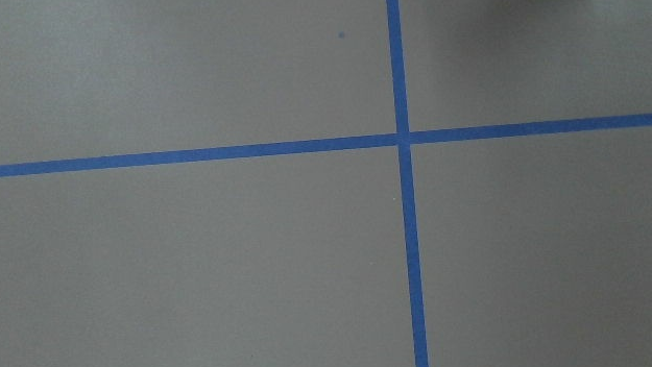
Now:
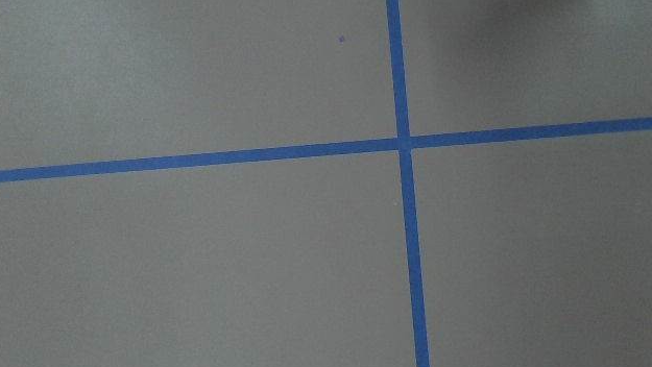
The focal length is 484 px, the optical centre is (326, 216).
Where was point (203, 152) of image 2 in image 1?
[203, 147]
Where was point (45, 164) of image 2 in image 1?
[46, 158]
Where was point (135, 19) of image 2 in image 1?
[135, 14]
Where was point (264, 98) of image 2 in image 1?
[264, 94]
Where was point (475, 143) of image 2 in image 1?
[474, 139]
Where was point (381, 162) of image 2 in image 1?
[380, 157]
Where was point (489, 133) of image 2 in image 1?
[488, 129]
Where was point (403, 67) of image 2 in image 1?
[402, 63]
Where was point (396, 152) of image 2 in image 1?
[396, 148]
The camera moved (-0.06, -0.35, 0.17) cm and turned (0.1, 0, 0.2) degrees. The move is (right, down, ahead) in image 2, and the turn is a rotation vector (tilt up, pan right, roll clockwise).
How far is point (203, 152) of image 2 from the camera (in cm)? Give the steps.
Same point in image 1: (203, 147)
Lens distortion: small
Without the rotation = (203, 147) rotated by (-0.1, 0, -0.2) degrees = (203, 148)
Shift in y = 148 - 152 = -4 px, too small to triangulate
Estimated depth ≈ 40.1 cm
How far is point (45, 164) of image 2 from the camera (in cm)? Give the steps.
Same point in image 1: (46, 158)
Lens distortion: small
Without the rotation = (46, 158) rotated by (-0.1, 0, -0.2) degrees = (46, 160)
Shift in y = 160 - 164 = -4 px, too small to triangulate
Estimated depth ≈ 40.8 cm
